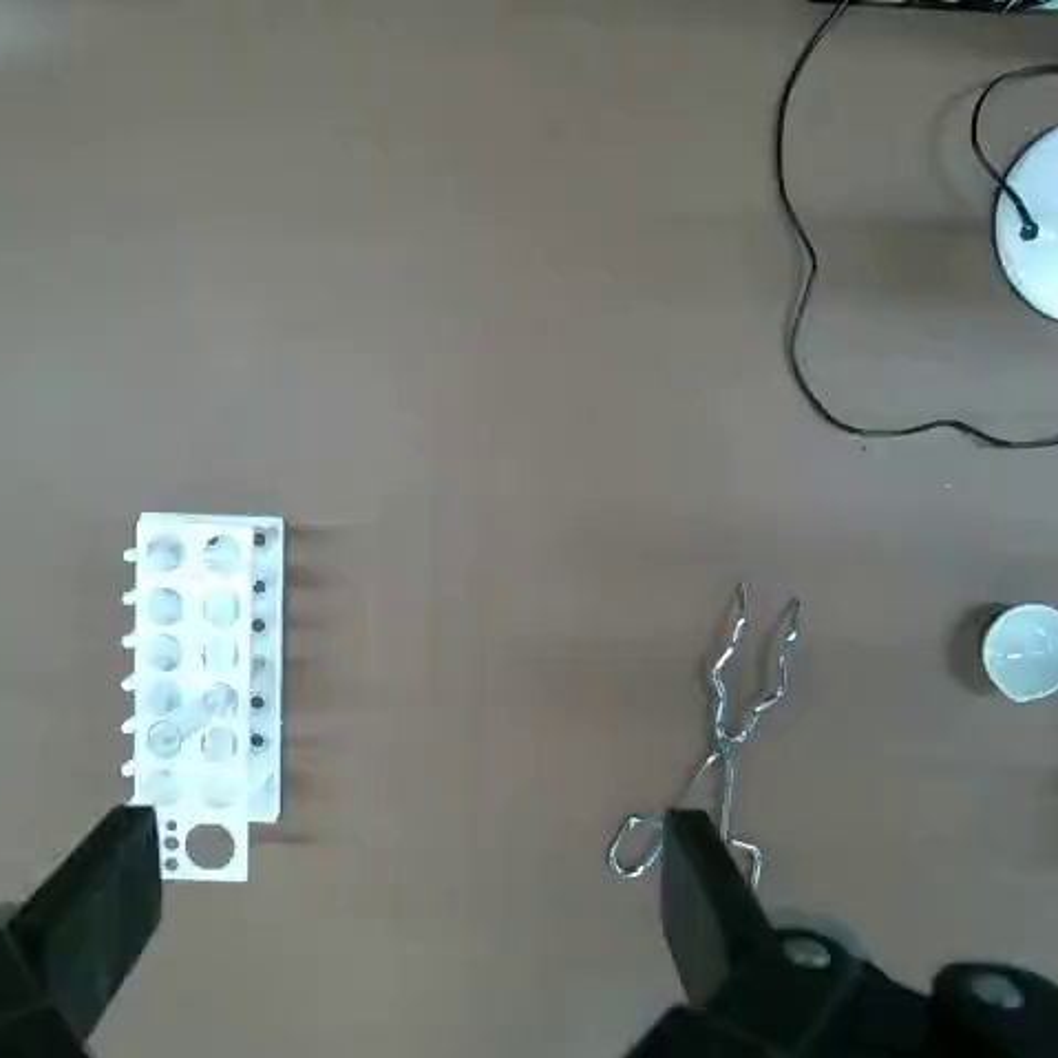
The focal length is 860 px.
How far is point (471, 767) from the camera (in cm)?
62.0
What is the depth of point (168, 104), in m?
0.579
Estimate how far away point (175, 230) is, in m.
0.587
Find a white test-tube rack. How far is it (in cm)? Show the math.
Pixel: (204, 685)
Endpoints: (201, 880), (205, 516)
Apparent size = √((205 − 201)² + (880 − 516)²) = 364 px
True size ≈ 22.5 cm
Distance from the camera = focal length × true size / apparent size = 860 × 22.5 / 364 = 53.2 cm
